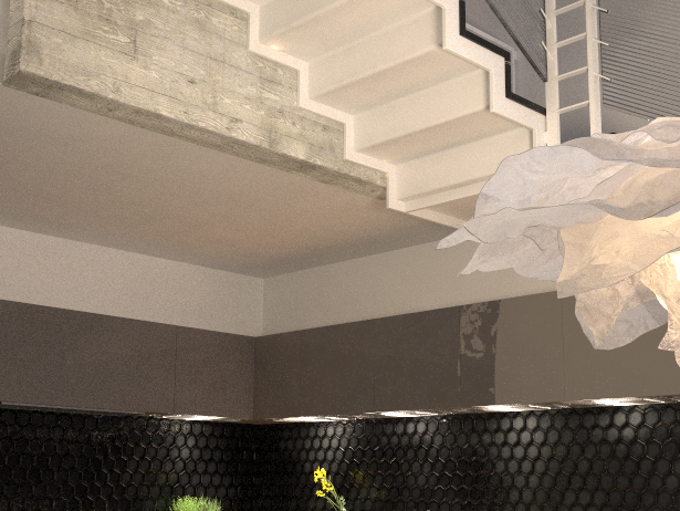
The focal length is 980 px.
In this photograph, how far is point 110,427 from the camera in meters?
5.75

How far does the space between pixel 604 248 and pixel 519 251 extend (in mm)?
289

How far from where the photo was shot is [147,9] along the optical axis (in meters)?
3.86

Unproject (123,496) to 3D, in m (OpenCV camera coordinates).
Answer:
(-1.29, 1.44, 5.73)

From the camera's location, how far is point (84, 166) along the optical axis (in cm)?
446

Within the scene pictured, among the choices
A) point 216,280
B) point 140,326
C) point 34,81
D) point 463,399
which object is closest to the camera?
point 34,81

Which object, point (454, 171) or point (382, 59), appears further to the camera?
point (454, 171)

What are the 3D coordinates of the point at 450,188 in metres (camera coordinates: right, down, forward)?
(0.51, -0.31, 4.55)

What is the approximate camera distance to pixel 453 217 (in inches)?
198

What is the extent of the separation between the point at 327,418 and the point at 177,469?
1.03 metres

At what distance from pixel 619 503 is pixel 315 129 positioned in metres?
2.26

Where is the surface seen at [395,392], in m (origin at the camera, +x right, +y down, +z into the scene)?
(0.30, 0.74, 5.31)

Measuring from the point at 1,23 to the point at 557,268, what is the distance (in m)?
2.40

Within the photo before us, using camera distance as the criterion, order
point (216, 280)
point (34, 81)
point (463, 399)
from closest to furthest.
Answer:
point (34, 81)
point (463, 399)
point (216, 280)

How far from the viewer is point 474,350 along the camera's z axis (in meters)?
4.98

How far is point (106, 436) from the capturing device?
572 centimetres

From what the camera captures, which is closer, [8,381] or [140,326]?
[8,381]

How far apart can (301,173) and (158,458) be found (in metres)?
2.37

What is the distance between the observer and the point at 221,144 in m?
4.15

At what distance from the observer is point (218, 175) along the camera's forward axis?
15.0ft

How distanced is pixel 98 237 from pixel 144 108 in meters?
2.11

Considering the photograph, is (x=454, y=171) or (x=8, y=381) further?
(x=8, y=381)

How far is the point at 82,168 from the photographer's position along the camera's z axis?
4485mm
